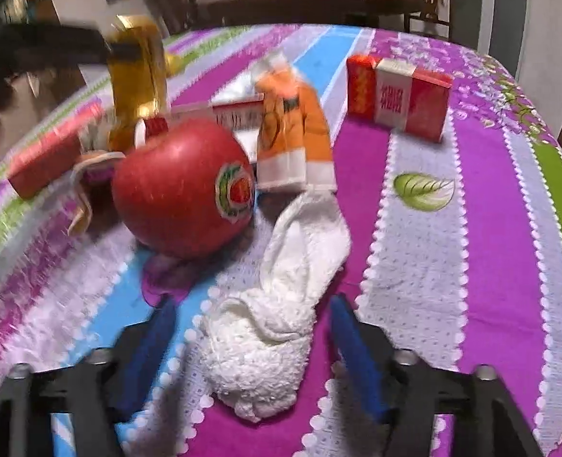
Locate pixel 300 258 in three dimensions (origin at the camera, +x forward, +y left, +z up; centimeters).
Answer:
(12.7, -0.8, -1.3)

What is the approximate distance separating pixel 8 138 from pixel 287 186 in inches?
66.57

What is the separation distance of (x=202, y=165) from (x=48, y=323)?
0.474 feet

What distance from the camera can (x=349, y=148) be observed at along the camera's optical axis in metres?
0.211

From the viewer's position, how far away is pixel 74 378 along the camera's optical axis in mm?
57

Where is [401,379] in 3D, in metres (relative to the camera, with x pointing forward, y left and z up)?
(0.070, -0.034, -0.042)

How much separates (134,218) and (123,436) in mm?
107

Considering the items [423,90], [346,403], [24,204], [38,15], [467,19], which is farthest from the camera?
[467,19]

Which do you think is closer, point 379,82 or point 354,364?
point 354,364

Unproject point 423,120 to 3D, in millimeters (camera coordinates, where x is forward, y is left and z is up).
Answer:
(201, -113, 82)

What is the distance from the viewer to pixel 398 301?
134 mm

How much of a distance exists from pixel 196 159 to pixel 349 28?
0.506 metres

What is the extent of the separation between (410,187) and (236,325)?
14.3cm

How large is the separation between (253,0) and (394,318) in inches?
44.55

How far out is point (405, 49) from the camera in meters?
0.365

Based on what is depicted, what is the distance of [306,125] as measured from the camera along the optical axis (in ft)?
0.516

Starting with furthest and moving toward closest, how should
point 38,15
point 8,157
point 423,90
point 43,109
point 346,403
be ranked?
point 43,109
point 38,15
point 8,157
point 423,90
point 346,403

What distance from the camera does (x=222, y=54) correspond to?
40.3cm

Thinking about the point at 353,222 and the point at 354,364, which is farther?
the point at 353,222

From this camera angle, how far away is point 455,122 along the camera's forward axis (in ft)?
0.752

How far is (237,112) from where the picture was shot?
19.3 centimetres

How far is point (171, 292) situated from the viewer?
14.9 centimetres

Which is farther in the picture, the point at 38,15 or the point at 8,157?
the point at 38,15
